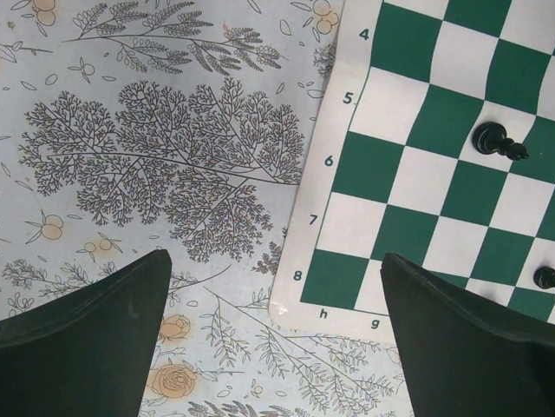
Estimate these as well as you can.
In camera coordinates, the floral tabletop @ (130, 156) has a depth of 8.3 in.
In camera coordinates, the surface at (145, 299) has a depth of 4.8 in.
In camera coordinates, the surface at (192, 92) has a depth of 8.1 in.
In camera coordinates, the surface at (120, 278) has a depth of 4.3 in.
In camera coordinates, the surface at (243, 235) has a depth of 8.9 in.
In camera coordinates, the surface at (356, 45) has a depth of 8.2 in.
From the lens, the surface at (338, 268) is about 9.4 in away.
